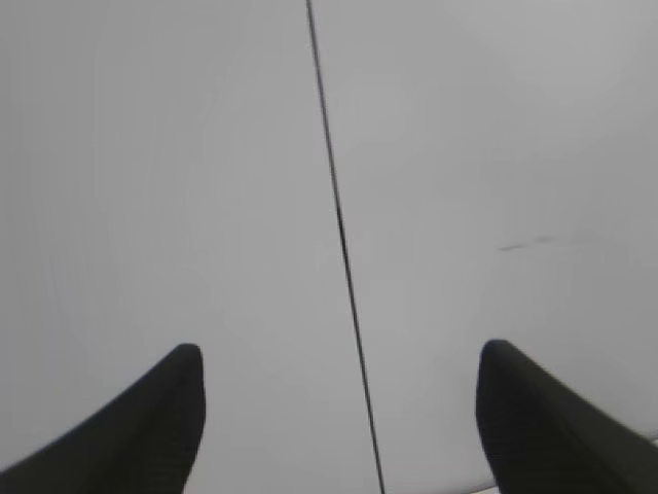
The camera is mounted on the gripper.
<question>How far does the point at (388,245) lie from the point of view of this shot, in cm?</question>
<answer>It's about 37.9 centimeters away.</answer>
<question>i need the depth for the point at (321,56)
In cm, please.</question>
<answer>That's 33.7 centimeters.</answer>
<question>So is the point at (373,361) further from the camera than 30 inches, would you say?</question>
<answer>no</answer>
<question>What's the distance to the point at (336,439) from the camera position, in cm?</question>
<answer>About 43.5 centimeters.</answer>
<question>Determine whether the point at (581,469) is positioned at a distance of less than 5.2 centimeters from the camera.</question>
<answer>no</answer>
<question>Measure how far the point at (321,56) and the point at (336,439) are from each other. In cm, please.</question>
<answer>approx 31.1 centimeters</answer>
